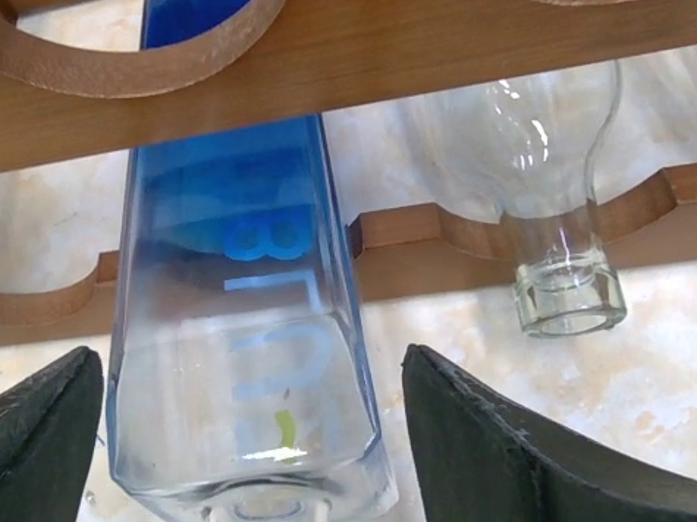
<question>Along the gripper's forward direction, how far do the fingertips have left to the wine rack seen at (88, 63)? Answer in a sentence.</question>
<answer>To be level with the wine rack seen at (88, 63), the gripper must still advance 4.5 centimeters.</answer>
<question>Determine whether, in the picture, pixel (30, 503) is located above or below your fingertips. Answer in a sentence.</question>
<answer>Pixel (30, 503) appears below the fingertips in the picture.</answer>
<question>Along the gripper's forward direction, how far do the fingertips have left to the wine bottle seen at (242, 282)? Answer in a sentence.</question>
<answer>To be level with the wine bottle seen at (242, 282), the gripper must still advance 1.7 centimeters.</answer>
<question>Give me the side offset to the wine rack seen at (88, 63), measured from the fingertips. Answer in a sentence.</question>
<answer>Measured left/right from the fingertips, the wine rack seen at (88, 63) sits 3.6 centimeters left.</answer>
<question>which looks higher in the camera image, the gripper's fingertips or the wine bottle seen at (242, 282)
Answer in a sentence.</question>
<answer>The wine bottle seen at (242, 282) is higher in the camera image.</answer>
